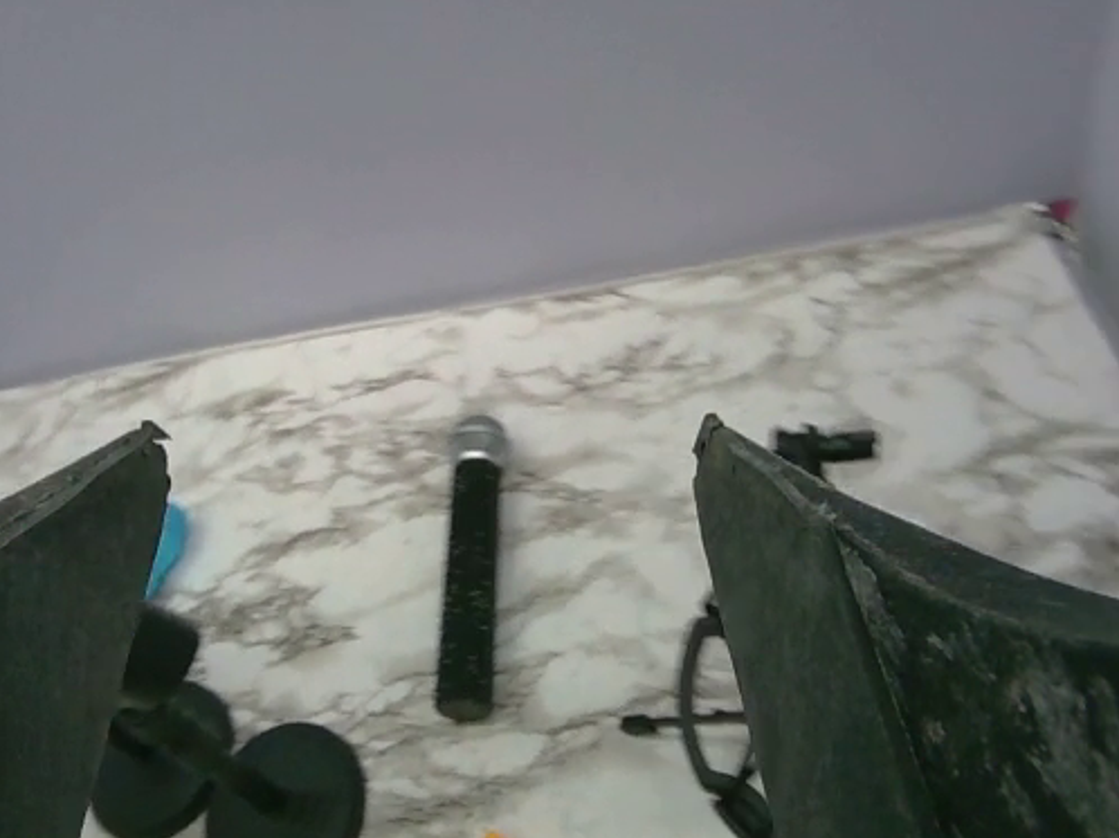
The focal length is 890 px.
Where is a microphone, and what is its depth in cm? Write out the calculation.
Pixel: (475, 443)
Edge pixels: (463, 722), (481, 417)
Size in the image = √((481 − 463)² + (722 − 417)²) = 306 px
True size ≈ 22.5 cm
Distance from the camera = focal length × true size / size in the image = 890 × 22.5 / 306 = 65.4 cm
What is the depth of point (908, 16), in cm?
63.4
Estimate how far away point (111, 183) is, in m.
0.80
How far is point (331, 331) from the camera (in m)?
0.90
